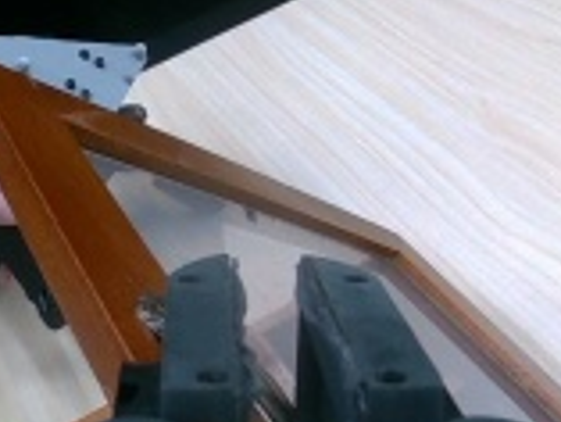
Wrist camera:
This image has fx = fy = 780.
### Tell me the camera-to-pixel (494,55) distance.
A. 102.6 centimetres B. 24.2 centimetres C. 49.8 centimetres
C

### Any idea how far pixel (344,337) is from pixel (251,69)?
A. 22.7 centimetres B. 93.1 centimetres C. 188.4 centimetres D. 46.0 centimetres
D

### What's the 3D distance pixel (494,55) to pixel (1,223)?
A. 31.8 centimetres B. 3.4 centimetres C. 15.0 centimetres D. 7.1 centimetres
A

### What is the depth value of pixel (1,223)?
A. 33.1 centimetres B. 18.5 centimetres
A

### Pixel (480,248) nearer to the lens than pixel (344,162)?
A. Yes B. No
A

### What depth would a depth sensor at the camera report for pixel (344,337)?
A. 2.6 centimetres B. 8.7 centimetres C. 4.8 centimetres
B

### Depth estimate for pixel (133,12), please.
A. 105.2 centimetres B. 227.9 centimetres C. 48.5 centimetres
A

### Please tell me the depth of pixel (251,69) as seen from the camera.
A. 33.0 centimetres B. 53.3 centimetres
B

